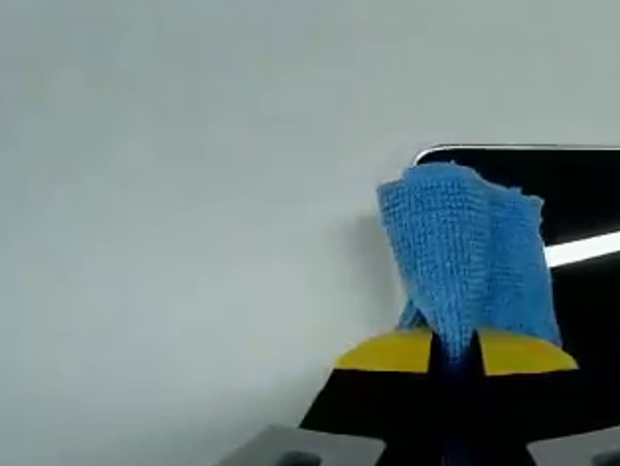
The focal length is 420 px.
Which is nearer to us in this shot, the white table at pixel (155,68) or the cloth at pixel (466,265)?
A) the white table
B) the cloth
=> B
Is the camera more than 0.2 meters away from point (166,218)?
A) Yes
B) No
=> B
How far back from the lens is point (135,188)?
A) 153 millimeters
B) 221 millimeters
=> A
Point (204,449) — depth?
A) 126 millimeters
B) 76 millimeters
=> A
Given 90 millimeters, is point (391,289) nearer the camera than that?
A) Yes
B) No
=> B
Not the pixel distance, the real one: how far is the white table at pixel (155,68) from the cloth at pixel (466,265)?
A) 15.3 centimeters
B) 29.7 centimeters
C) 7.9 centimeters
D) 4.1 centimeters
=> A
